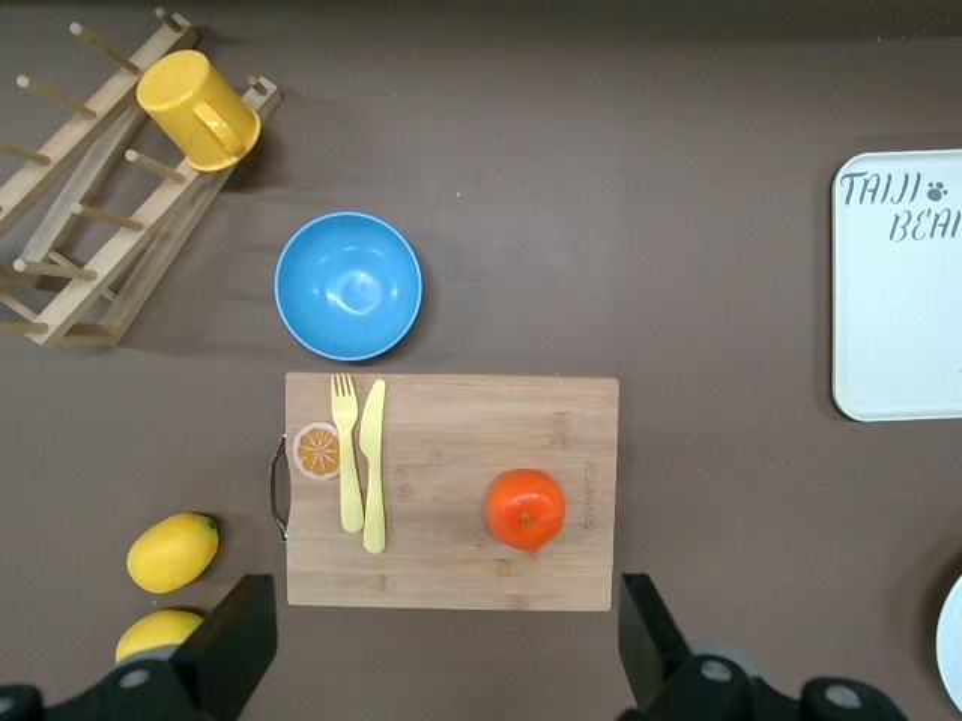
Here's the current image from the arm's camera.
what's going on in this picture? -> a gripper is over a brownish-grey surface with a wooden rack holding a mug, a blue bowl, a cutting board with cutlery and a round orange-red fruit, two lemons and a white tray.
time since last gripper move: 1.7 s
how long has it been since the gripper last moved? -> it's been 1.7 s since the gripper last moved.
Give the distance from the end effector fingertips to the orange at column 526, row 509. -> 0.367m
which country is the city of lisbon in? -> portugal
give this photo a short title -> tabletop with kitchen items
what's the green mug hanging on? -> the mug is yellow, and it's on a wooden rack
